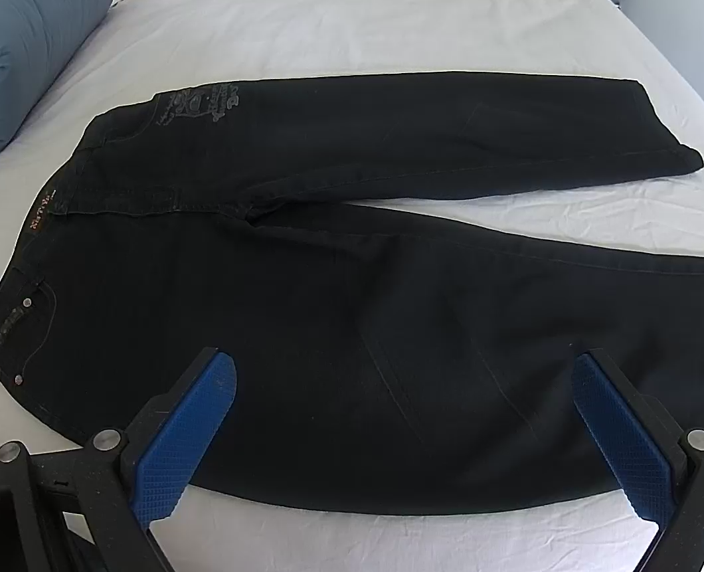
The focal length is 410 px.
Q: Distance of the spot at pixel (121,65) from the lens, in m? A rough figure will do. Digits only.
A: 0.58
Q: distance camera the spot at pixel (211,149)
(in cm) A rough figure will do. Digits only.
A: 40
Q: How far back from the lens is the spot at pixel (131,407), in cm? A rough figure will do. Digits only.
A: 28
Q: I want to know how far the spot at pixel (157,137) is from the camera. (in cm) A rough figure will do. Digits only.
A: 42
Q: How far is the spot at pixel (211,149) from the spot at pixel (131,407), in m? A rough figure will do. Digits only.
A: 0.27
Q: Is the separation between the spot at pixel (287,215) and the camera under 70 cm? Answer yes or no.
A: Yes
